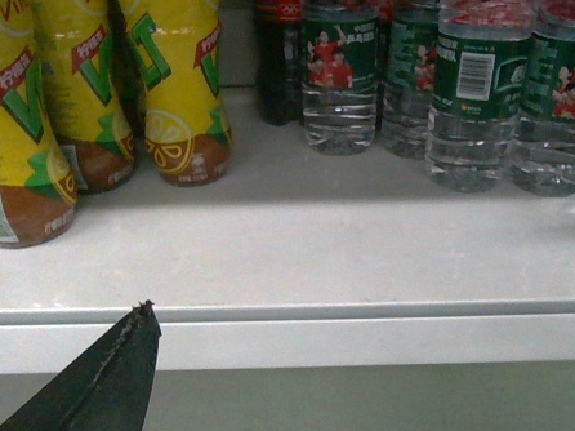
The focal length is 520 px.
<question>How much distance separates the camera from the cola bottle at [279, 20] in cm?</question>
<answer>45.1 centimeters</answer>
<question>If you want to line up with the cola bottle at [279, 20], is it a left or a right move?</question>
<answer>Left</answer>
